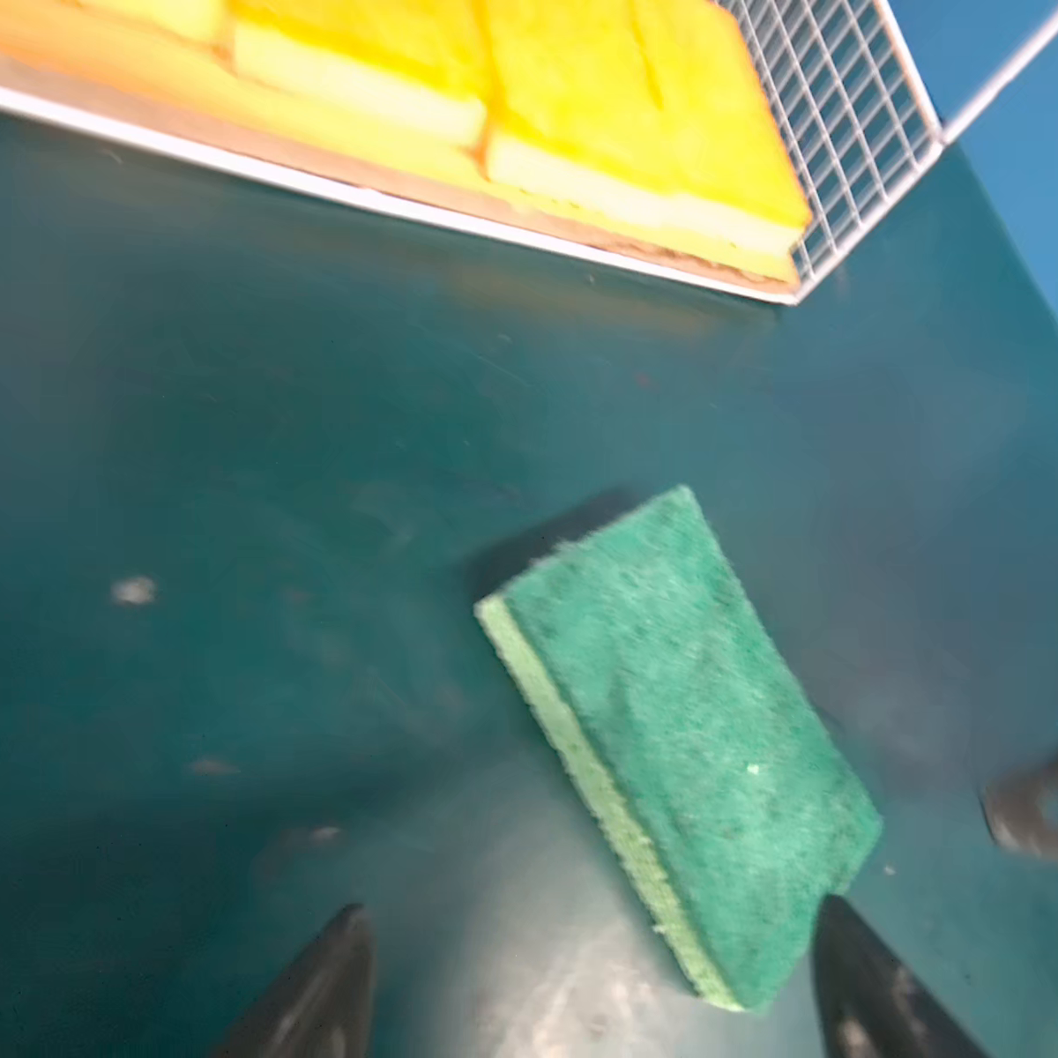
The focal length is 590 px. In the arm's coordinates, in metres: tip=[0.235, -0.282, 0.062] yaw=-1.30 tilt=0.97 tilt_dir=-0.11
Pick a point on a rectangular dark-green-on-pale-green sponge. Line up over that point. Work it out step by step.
Rectangular dark-green-on-pale-green sponge: pixel (724, 795)
Spot straight below the gripper: (490, 872)
Gap right in the picture ≈ 0.054 m
Gap up in the picture ≈ 0.016 m
Picture right, in the arm's axes = (cos(yaw), sin(yaw)) = (cos(-1.30), sin(-1.30)) = (0.267, -0.964)
Picture up, in the arm's axes = (-sin(yaw), cos(yaw)) = (0.964, 0.267)
Move = gap right × picture right + gap up × picture up = 0.054 × (0.267, -0.964) + 0.016 × (0.964, 0.267) = (0.030, -0.048) m
Target = tip + move = (0.235, -0.282) + (0.030, -0.048) = (0.265, -0.330) m
Length of the move = √(0.030² + (-0.048)²) = 0.057 m
Lined up before the move (within 0.02 m)? 0.057 ≥ 0.02, so no
